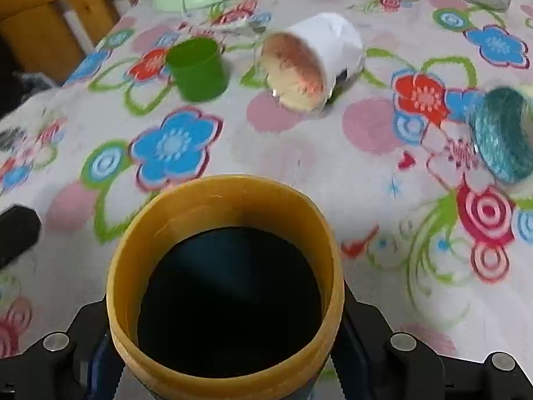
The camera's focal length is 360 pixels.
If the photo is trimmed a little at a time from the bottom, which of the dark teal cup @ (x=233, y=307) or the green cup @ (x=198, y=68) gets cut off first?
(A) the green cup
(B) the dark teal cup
(B) the dark teal cup
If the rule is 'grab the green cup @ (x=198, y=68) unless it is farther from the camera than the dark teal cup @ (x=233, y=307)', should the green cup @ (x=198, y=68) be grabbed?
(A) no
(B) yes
(A) no
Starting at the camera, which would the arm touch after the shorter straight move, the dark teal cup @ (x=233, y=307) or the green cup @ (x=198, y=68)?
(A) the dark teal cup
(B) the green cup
(A) the dark teal cup
